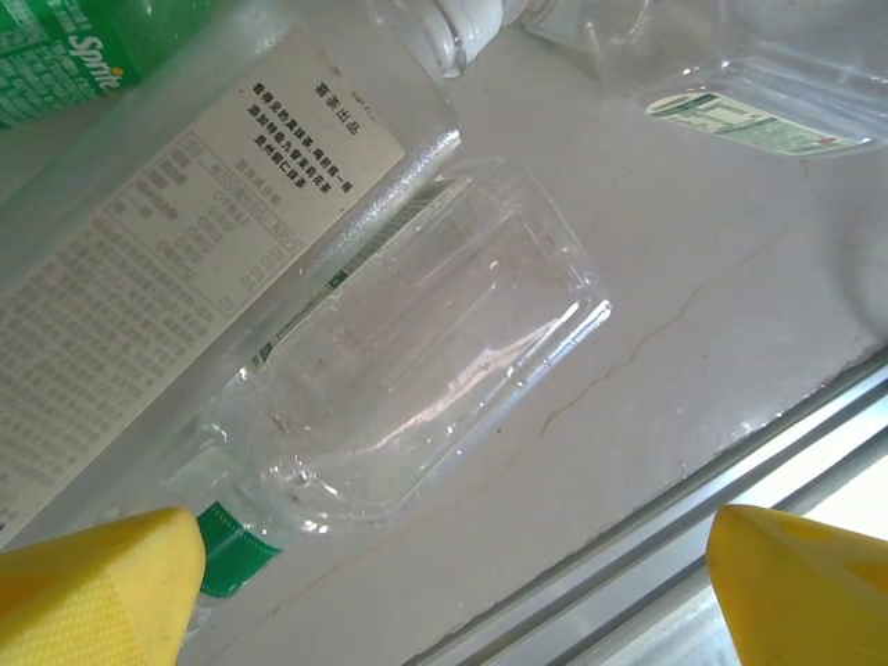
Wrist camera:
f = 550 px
If the image were displayed upside down on a monitor, which of the green bottle near 70,52 or the white label near 118,311 would a viewer see further up the screen?
Answer:
the white label
If the photo were read like a map with north at the top, which of the green bottle near 70,52 or the white label near 118,311 would be further north?
Answer:
the green bottle
Would you agree or disagree that, from the camera's view, the green bottle near 70,52 is not on the gripper's left?
Answer:
disagree
